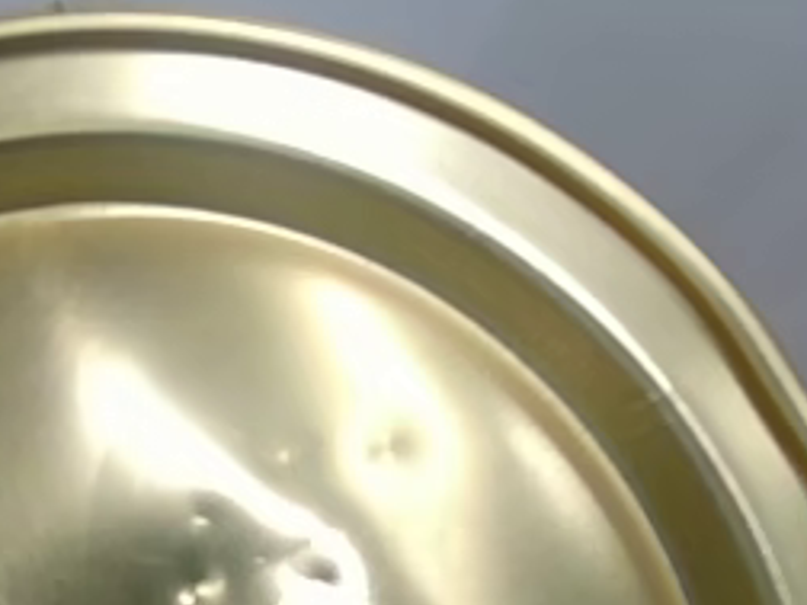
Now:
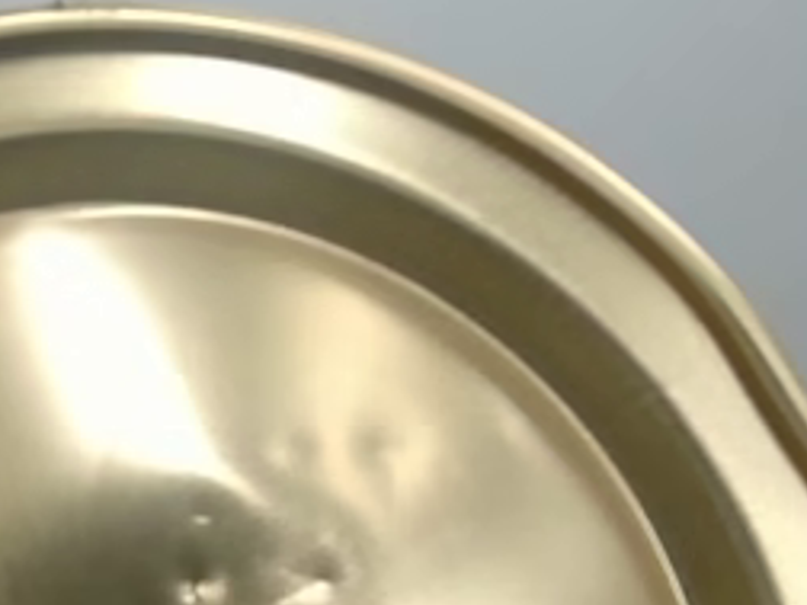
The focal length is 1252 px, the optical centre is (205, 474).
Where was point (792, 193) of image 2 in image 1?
out of view
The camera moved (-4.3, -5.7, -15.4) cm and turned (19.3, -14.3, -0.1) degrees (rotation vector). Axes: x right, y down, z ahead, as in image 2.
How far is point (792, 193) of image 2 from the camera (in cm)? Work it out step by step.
Match in image 1: out of view, so can't triangulate
Depth by eye ≈ 47.9 cm
